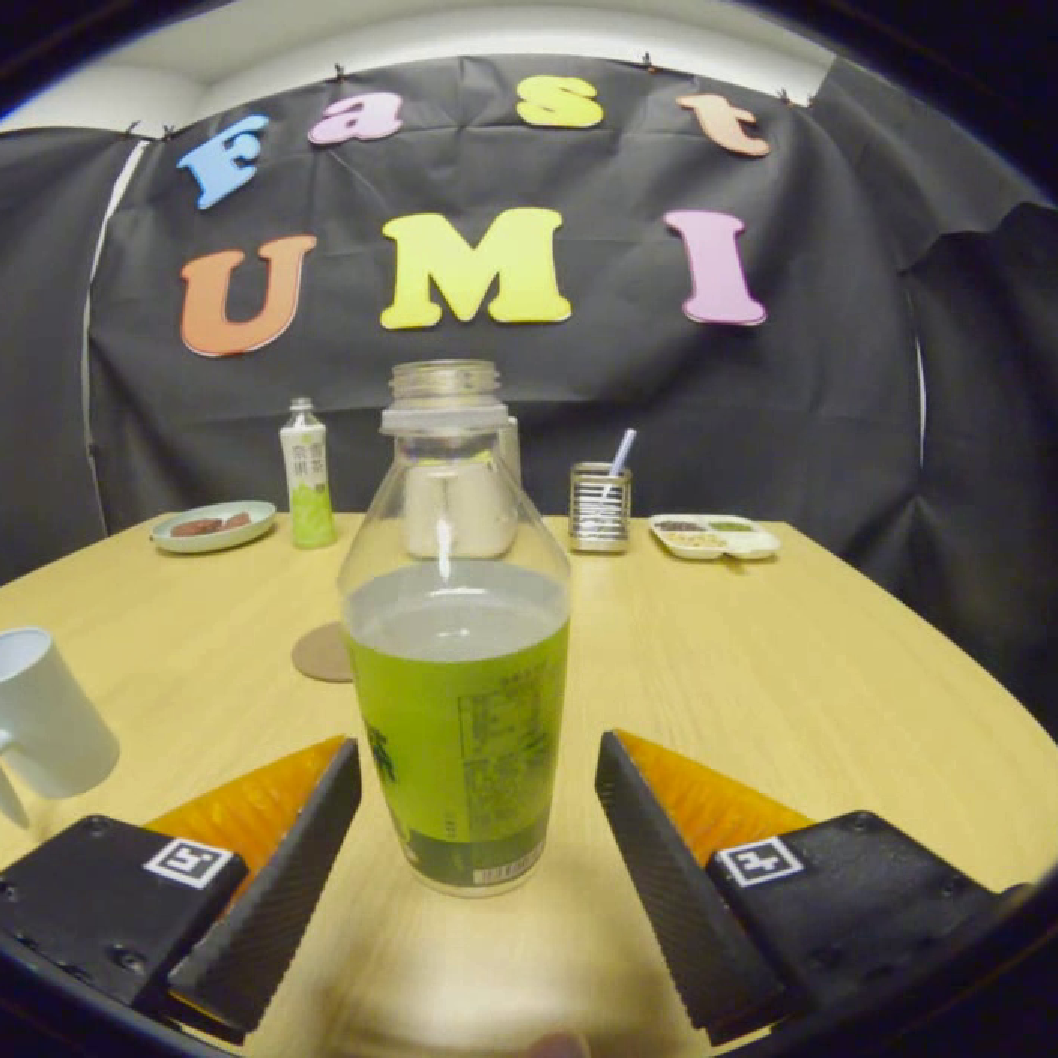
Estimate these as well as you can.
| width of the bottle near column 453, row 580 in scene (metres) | 0.053 |
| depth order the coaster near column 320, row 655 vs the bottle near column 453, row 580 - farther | coaster |
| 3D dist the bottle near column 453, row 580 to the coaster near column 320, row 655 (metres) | 0.249 |
